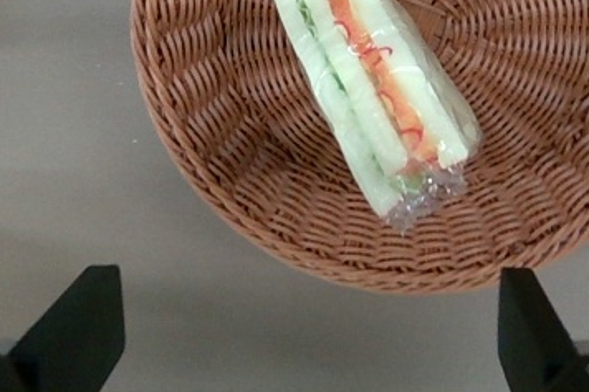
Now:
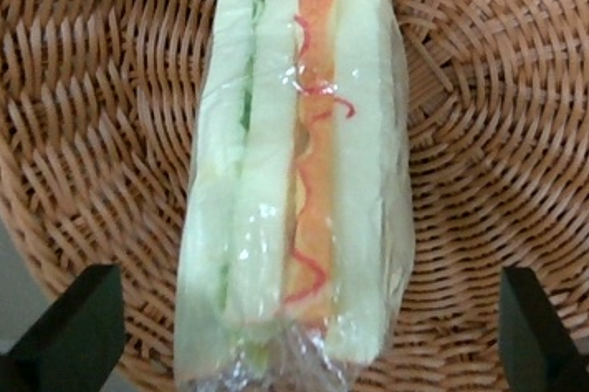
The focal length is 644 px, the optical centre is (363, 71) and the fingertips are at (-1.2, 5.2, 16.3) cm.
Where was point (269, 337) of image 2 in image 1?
[413, 172]
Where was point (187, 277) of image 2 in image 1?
[357, 170]
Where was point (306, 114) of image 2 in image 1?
[369, 65]
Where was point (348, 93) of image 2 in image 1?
[383, 42]
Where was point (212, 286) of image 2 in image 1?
[372, 167]
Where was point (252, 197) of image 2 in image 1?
[366, 117]
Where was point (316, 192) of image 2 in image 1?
[395, 96]
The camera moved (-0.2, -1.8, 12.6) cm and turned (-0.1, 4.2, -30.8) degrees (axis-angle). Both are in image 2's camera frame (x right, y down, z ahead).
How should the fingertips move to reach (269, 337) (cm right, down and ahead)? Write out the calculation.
Same point in image 1: (413, 172)
Lens distortion: small
With the camera's turn undone = (413, 172) rotated by (0.1, -4.2, 30.8) degrees = (310, 170)
Disparity in y = 170 - 337 = -167 px
Pixels from centre = 170 - 71 = 99 px
Depth = (focal length · move down - pixels from centre · move ahead) / disparity = (644 · (-1.8) - 99 · 12.6) / (-167) = (-1159.2 - 1247.4) / (-167) = -2406.6 / (-167) = 14.4 cm
Right of the camera = (x - centre x) · depth / focal length = (269 - 363) · 14.4 / 644 = -2.1 cm
Down from the camera = (y - centre y) · depth / focal length = (337 - 71) · 14.4 / 644 = 5.9 cm
From the fingertips = (right, down, depth) - fingertips = (-2.1, 5.9, 14.4) - (-1.2, 5.2, 16.3) = (-0.9, 0.7, -1.9) cm
Between the fingers? yes
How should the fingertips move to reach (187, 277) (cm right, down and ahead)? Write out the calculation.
Same point in image 1: (357, 170)
Lens distortion: small
With the camera's turn undone = (357, 170) rotated by (0.1, -4.2, 30.8) degrees = (262, 140)
Disparity in y = 140 - 277 = -137 px
Pixels from centre = 140 - 71 = 69 px
Depth = (focal length · move down - pixels from centre · move ahead) / disparity = (644 · (-1.8) - 69 · 12.6) / (-137) = (-1159.2 - 869.4) / (-137) = -2028.6 / (-137) = 14.8 cm
Right of the camera = (x - centre x) · depth / focal length = (187 - 363) · 14.8 / 644 = -4.0 cm
Down from the camera = (y - centre y) · depth / focal length = (277 - 71) · 14.8 / 644 = 4.7 cm
From the fingertips = (right, down, depth) - fingertips = (-4.0, 4.7, 14.8) - (-1.2, 5.2, 16.3) = (-2.8, -0.5, -1.5) cm
Between the fingers? maybe
